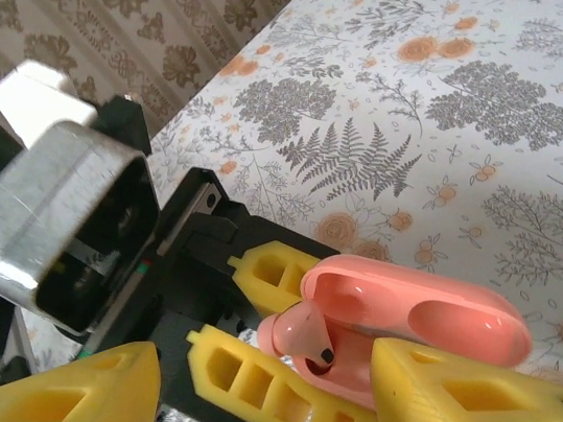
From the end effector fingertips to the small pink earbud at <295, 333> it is 0.9 inches.
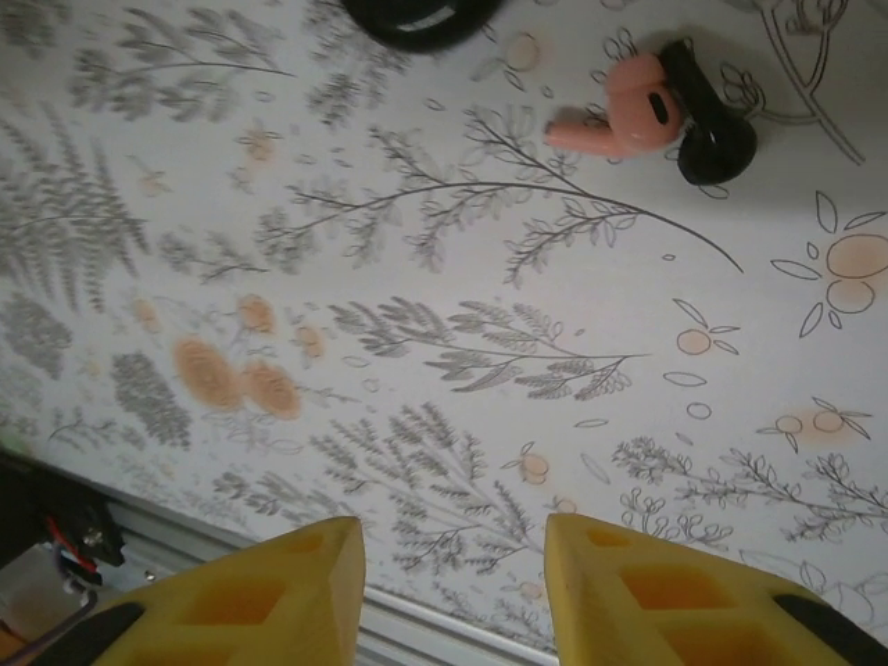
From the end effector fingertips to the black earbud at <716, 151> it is 3.8 inches.
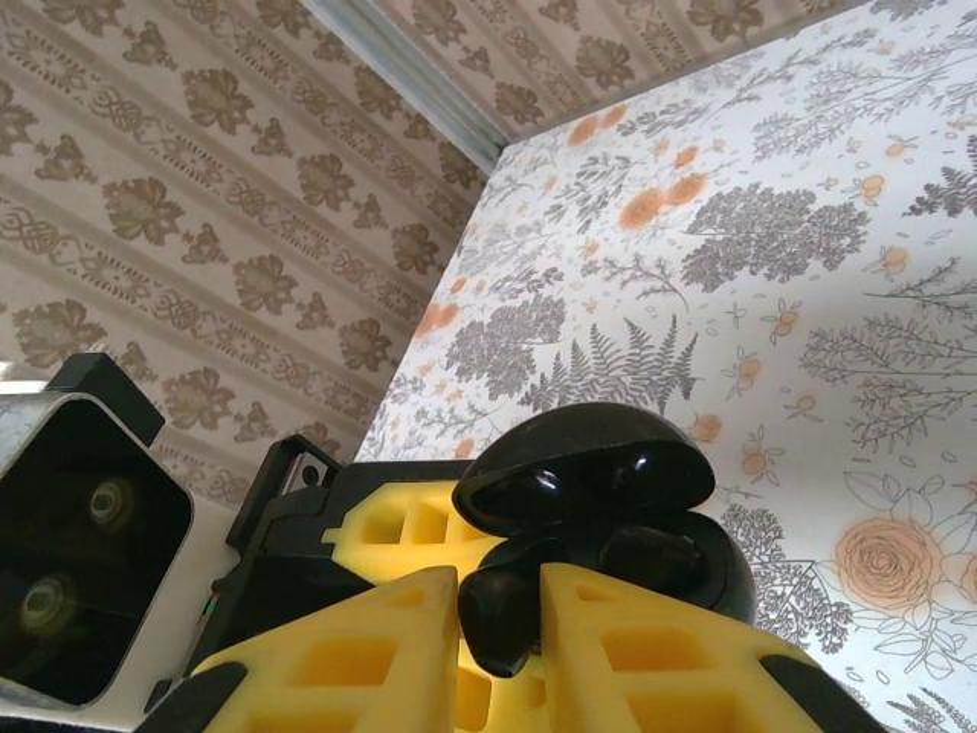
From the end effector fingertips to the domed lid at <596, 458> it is 1.0 inches.
